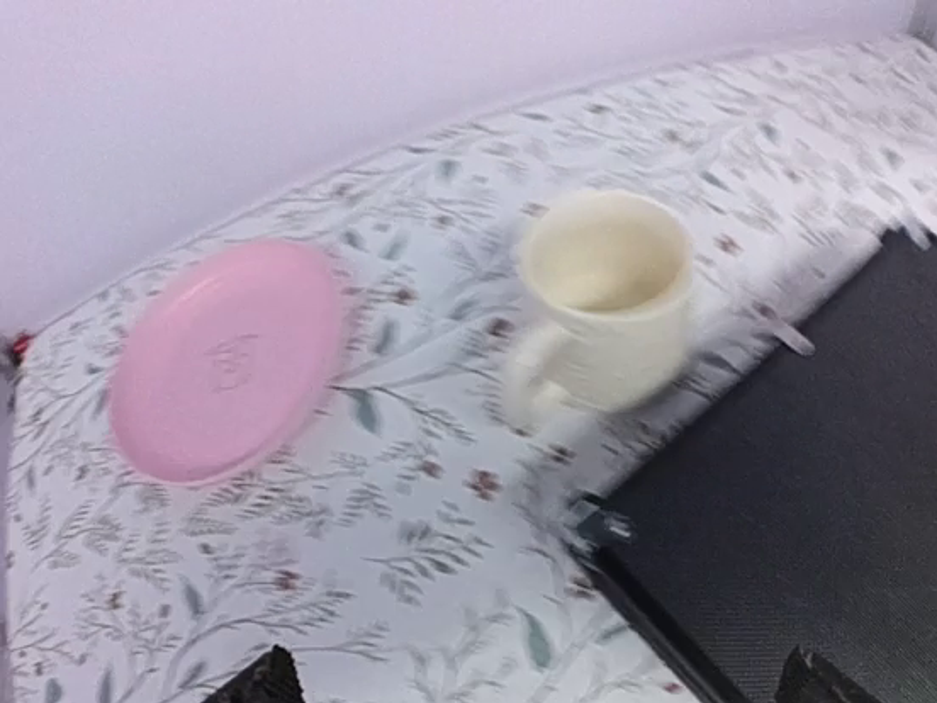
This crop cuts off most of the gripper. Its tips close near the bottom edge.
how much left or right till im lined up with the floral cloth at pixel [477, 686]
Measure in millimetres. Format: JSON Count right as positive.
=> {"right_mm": -31}
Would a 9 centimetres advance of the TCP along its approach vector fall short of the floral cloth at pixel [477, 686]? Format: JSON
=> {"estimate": true}
